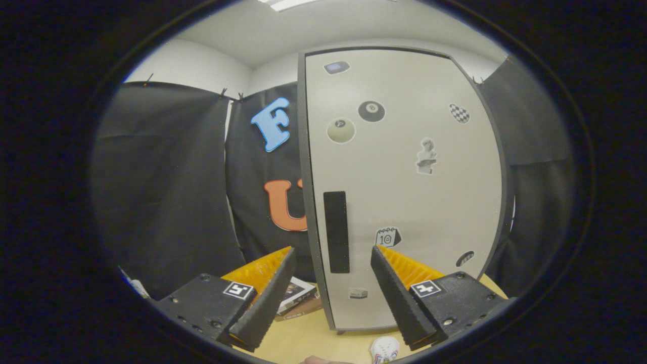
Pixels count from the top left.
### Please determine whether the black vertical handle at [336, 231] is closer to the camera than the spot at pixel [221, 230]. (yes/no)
yes

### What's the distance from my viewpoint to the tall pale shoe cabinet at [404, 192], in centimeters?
approximately 22.5 centimeters

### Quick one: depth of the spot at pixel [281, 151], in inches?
approximately 36.7 inches

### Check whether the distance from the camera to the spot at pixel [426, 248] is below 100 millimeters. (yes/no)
no

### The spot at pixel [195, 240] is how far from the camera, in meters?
approximately 0.799 meters

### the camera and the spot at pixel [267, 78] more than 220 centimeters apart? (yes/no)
no

